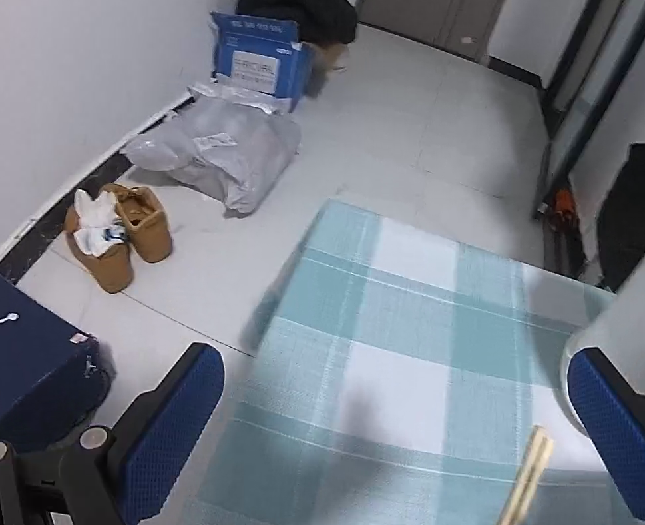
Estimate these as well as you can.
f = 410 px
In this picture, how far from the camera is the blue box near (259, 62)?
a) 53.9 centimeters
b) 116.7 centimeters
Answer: b
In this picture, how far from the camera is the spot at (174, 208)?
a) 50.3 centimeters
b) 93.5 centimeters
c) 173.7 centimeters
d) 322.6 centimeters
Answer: b
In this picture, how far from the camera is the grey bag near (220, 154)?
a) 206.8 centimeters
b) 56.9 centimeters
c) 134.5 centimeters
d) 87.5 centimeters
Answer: d
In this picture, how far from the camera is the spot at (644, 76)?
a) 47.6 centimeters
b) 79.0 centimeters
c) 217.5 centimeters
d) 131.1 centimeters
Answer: b
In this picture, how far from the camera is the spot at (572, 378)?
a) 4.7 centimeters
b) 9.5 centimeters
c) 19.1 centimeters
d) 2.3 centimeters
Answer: b
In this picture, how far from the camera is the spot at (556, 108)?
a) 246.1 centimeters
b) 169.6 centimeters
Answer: b
